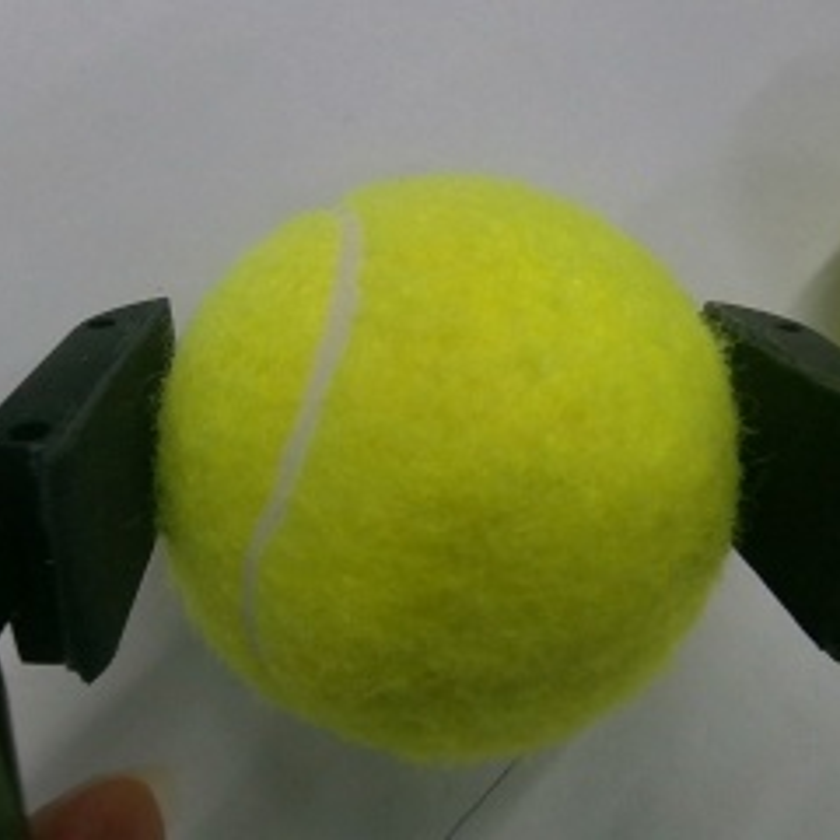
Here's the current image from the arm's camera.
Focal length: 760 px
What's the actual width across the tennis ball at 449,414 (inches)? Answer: 2.1in.
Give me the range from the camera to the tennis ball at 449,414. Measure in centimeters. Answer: 5.6cm.
